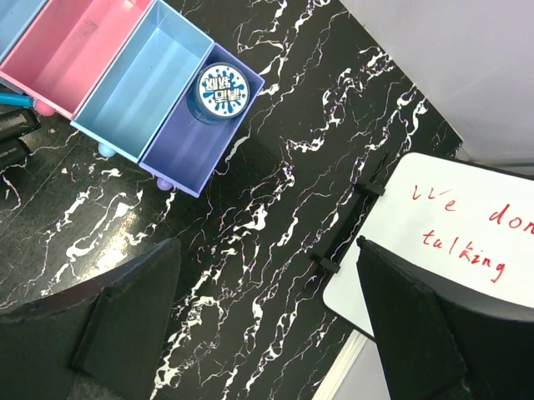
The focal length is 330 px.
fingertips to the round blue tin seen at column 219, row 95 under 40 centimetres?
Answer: yes
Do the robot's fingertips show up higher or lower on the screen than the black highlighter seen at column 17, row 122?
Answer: In the picture, the robot's fingertips appear lower than the black highlighter seen at column 17, row 122.
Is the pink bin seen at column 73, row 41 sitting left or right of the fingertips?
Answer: I'd say left.
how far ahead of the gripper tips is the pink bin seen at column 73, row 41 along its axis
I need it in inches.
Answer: 12.4 inches from the fingertips.
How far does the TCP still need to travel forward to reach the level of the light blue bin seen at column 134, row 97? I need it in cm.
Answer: The light blue bin seen at column 134, row 97 is 28.7 centimetres ahead.
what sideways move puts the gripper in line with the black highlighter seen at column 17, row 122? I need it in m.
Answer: Approximately 0.283 metres left.
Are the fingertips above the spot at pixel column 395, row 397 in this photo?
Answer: Yes.
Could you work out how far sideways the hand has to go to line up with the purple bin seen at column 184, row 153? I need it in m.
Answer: 0.112 metres left, approximately.
